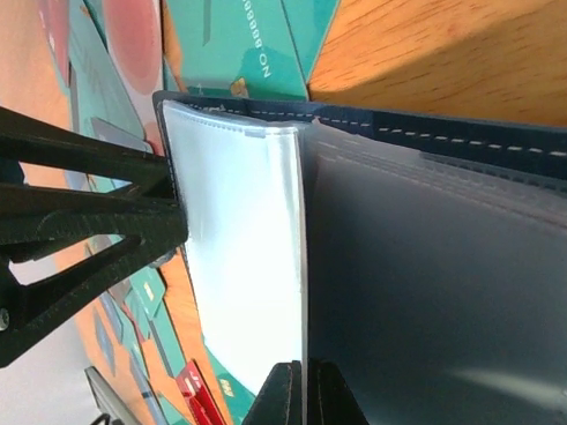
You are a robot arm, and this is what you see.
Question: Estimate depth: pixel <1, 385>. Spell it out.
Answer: Seventy-two centimetres

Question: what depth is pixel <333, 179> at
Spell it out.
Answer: Nine centimetres

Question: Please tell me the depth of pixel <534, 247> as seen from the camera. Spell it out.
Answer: Six centimetres

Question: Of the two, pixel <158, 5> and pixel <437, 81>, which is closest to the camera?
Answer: Pixel <437, 81>

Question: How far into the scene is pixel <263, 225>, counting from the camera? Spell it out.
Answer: Eleven centimetres

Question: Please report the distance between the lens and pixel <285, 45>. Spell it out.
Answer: Ten centimetres

